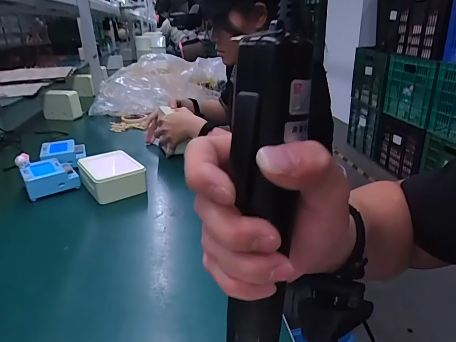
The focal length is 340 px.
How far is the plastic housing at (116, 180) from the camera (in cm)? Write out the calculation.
Edges: (82, 183), (146, 169)
Physical size: about 14.0 cm
Size in pixels = sqrt((146 - 82)^2 + (183 - 169)^2) = 66 px
Distance = focal length * physical size / size in pixels = 340 * 14.0 / 66 = 72.1 cm
